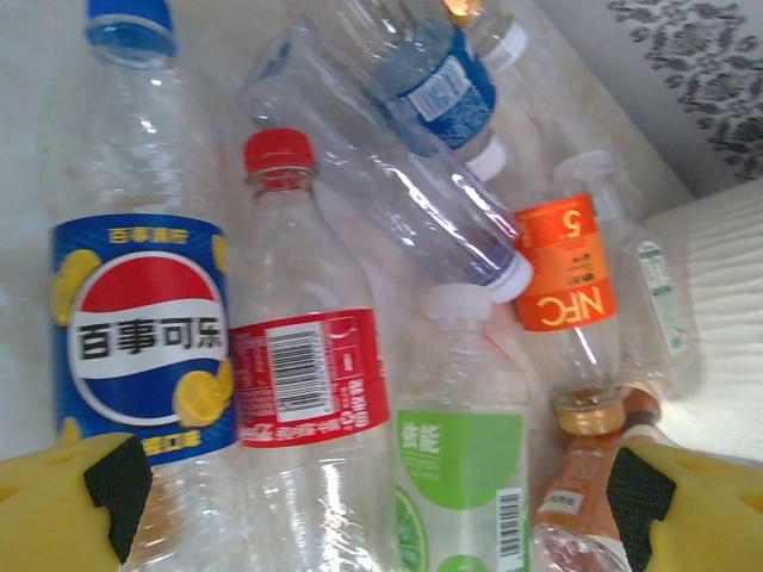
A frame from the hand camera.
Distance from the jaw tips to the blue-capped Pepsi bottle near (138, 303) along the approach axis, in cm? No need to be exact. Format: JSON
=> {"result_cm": 6}
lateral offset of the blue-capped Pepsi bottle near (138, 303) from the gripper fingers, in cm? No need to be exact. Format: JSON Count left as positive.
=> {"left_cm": 7}
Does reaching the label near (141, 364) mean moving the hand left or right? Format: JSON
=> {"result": "left"}
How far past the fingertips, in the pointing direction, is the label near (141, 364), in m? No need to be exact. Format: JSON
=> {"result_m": 0.05}
